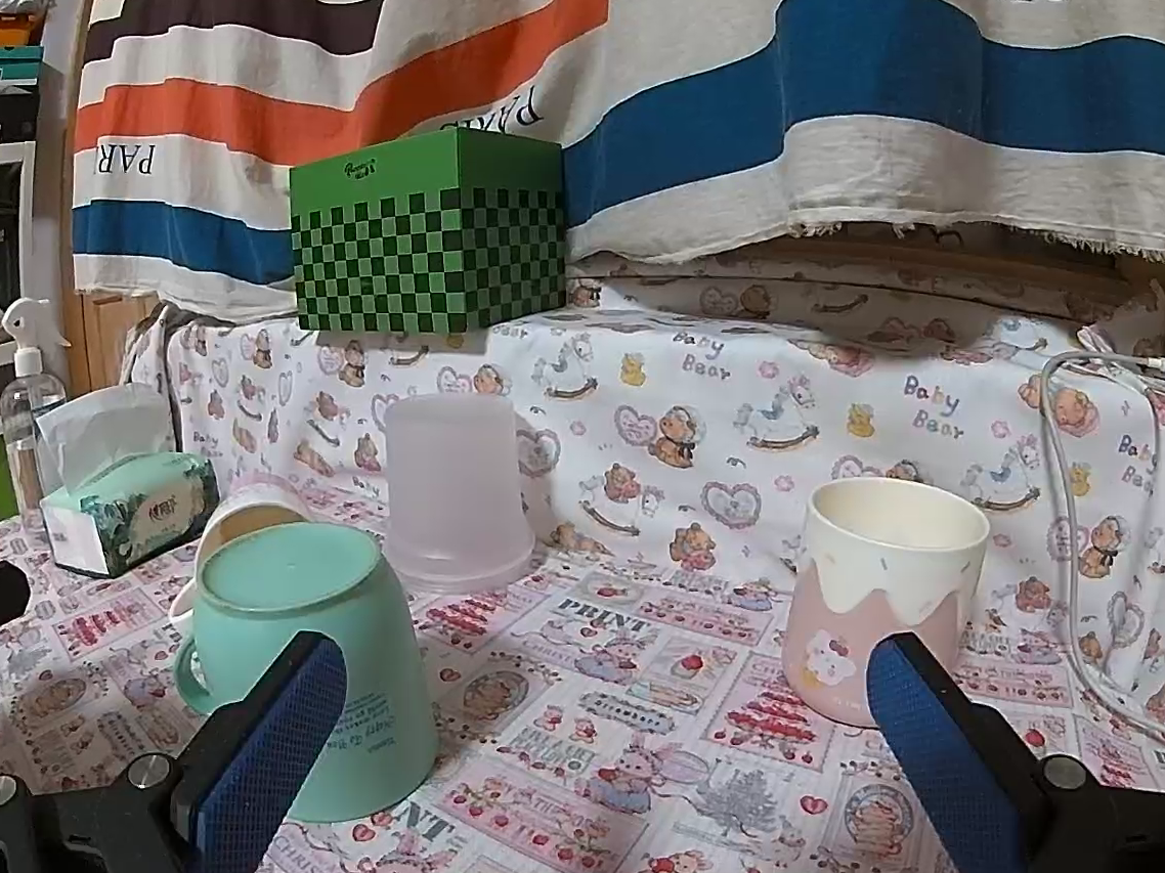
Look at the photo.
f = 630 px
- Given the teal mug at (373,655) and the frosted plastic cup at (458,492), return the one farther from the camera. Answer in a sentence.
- Of the teal mug at (373,655) and the frosted plastic cup at (458,492), the camera is farther from the frosted plastic cup.
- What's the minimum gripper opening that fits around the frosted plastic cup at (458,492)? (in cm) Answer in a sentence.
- A grasp on the frosted plastic cup at (458,492) requires a jaw opening of about 8.4 centimetres.
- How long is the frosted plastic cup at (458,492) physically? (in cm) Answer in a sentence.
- In the real world, the longest dimension of the frosted plastic cup at (458,492) is about 12.4 centimetres.
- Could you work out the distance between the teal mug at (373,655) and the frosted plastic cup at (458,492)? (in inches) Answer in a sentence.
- Measured point to point, the teal mug at (373,655) and the frosted plastic cup at (458,492) are 7.2 inches apart.
